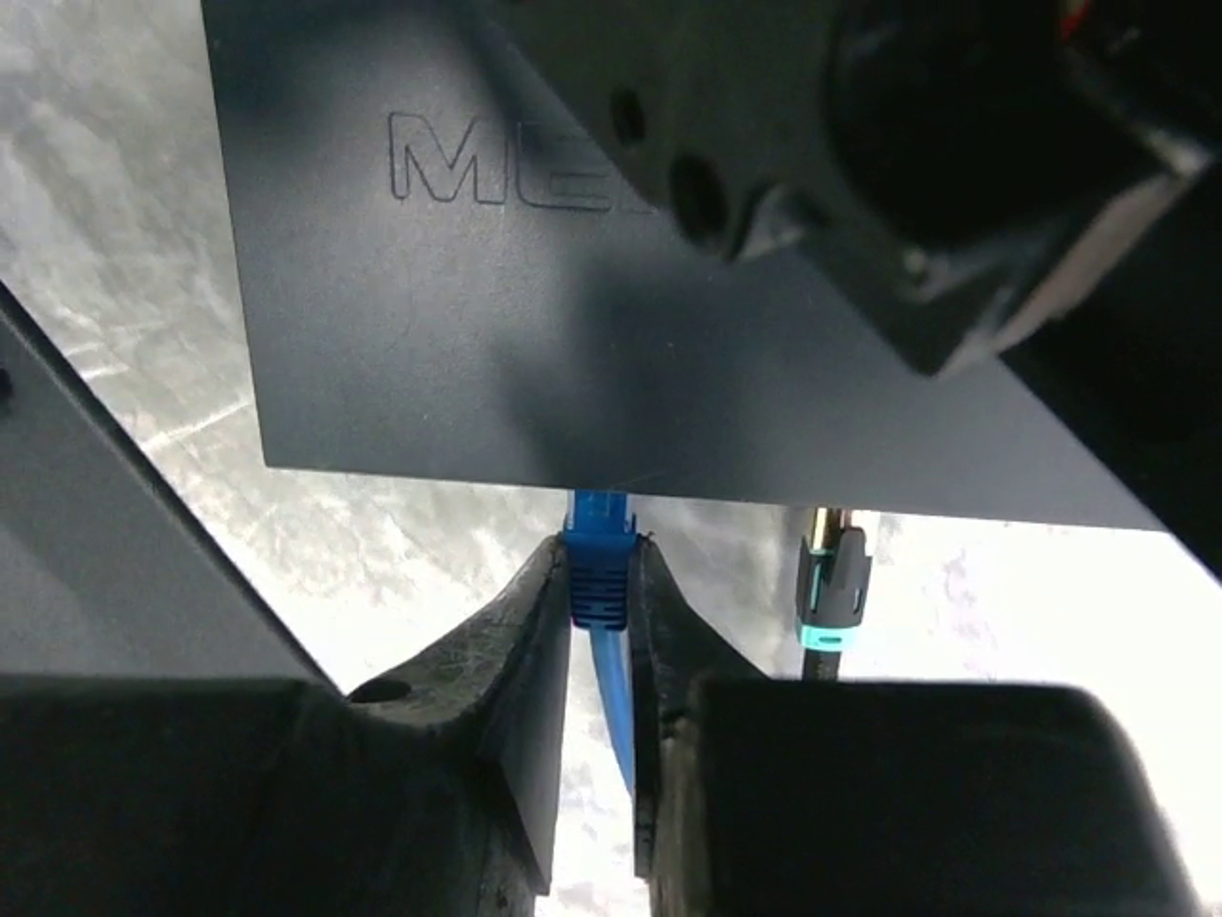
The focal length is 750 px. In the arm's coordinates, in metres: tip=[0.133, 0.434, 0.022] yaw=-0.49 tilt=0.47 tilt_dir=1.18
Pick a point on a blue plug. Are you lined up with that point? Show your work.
Blue plug: at (598, 574)
Where the gripper would land: (598, 547)
Error right in the image ≈ 0.000 m
Error up in the image ≈ 0.001 m
Image right, in the arm's axes = (cos(yaw), sin(yaw)) = (cos(-0.49), sin(-0.49)) = (0.882, -0.471)
Image up, in the arm's axes = (-sin(yaw), cos(yaw)) = (0.471, 0.882)
Move = error right × image right + error up × image up = 0.000 × (0.882, -0.471) + 0.001 × (0.471, 0.882) = (0.000, 0.001) m
New position = tip + move = (0.133, 0.434) + (0.000, 0.001) = (0.133, 0.435) m
Length of the move = √(0.000² + 0.001²) = 0.001 m
Lined up (within 0.02 m)? 0.001 < 0.02, so yes
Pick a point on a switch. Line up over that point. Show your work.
Switch: at (573, 287)
Where the gripper would land: (598, 547)
Error right in the image ≈ -0.001 m
Error up in the image ≈ 0.055 m
Image right, in the arm's axes = (cos(yaw), sin(yaw)) = (cos(-0.49), sin(-0.49)) = (0.882, -0.471)
Image up, in the arm's axes = (-sin(yaw), cos(yaw)) = (0.471, 0.882)
Move = error right × image right + error up × image up = -0.001 × (0.882, -0.471) + 0.055 × (0.471, 0.882) = (0.025, 0.049) m
New position = tip + move = (0.133, 0.434) + (0.025, 0.049) = (0.158, 0.483) m
Length of the move = √(0.025² + 0.049²) = 0.055 m
Lined up before the move (within 0.02 m)? 0.055 ≥ 0.02, so no
